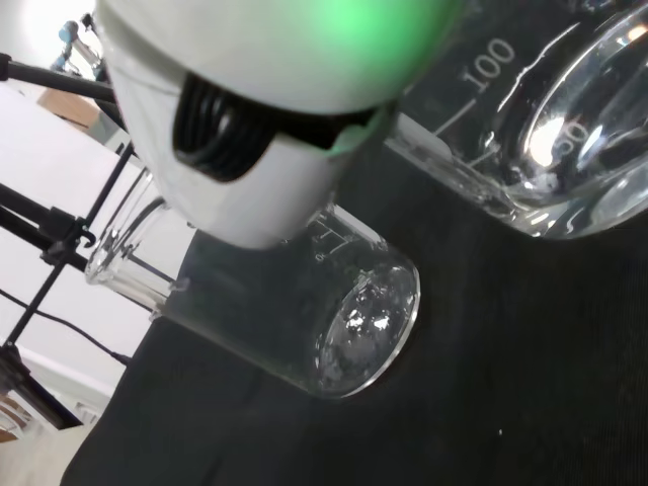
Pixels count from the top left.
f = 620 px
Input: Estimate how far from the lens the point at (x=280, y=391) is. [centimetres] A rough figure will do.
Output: 26 centimetres.
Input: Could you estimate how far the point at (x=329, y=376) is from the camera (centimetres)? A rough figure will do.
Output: Close to 23 centimetres.
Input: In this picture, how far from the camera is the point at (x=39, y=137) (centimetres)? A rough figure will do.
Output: 214 centimetres.
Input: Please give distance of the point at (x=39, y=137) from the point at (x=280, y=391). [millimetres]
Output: 2156 millimetres or so.
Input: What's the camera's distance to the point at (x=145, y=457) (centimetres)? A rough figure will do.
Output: Depth: 34 centimetres.
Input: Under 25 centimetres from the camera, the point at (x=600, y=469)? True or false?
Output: true
